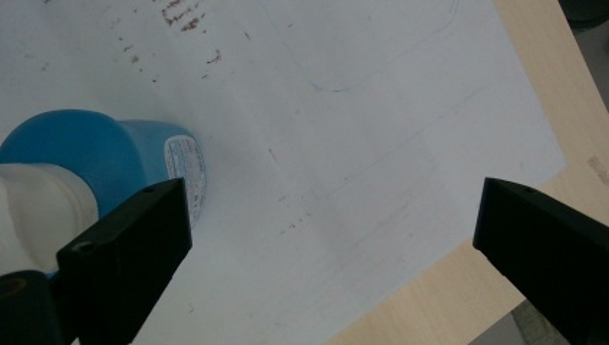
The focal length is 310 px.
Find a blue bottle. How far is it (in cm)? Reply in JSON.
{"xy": [124, 154], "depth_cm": 14.3}
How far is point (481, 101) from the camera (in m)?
0.314
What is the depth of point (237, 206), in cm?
28.3
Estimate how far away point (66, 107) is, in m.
0.258
